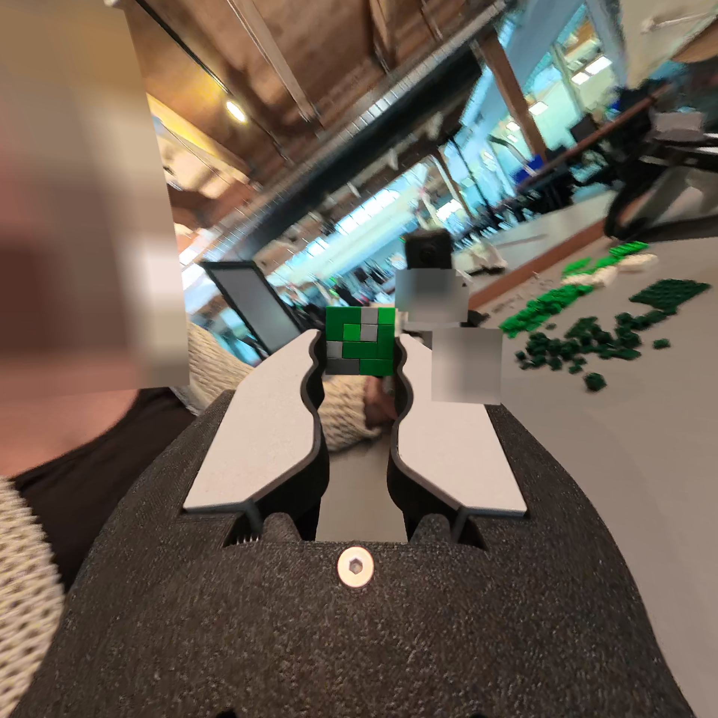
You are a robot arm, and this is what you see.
point (391, 106) or point (340, 473) in front: Point (340, 473)
viewer distance to point (268, 155): 182.7 inches
camera proximity point (716, 448) vs point (10, 441): Point (716, 448)
line length point (340, 473) to point (548, 464): 11.1 inches
